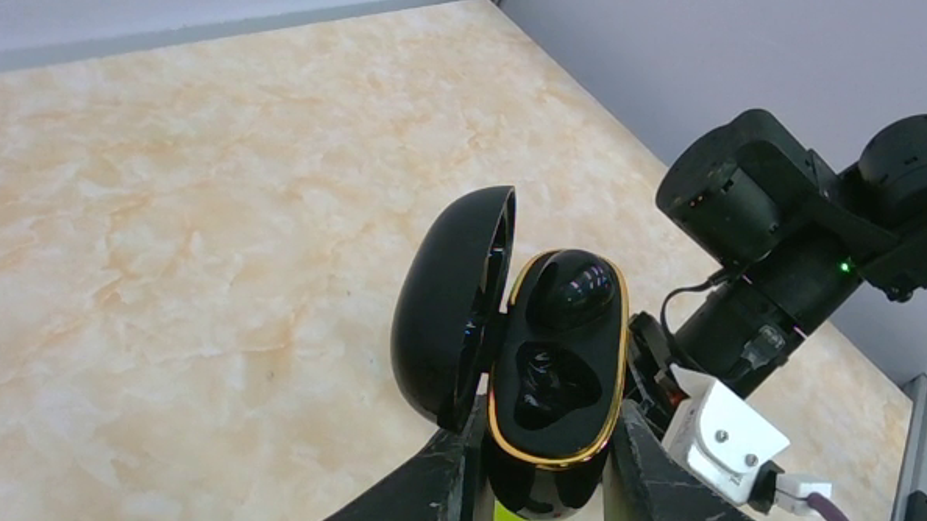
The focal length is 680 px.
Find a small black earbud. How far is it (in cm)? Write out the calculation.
Position in the image: (575, 290)
Opposite edges: (535, 281), (609, 305)
Span in the image = sqrt((609 - 535)^2 + (305 - 281)^2) = 78 px
Physical span: about 1.4 cm
Depth = focal length * physical span / span in the image = 680 * 1.4 / 78 = 12.2 cm
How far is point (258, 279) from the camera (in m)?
0.431
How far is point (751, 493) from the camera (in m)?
0.312
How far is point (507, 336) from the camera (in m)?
0.119
